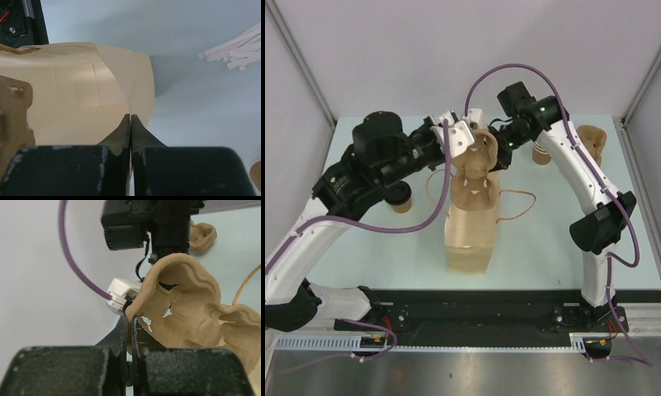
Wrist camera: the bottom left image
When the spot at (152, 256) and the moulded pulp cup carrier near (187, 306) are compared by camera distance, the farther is the spot at (152, 256).
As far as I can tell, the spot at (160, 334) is 7.5 inches from the camera.
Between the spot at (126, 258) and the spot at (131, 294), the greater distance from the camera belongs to the spot at (126, 258).
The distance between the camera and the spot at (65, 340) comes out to 26.3 inches.
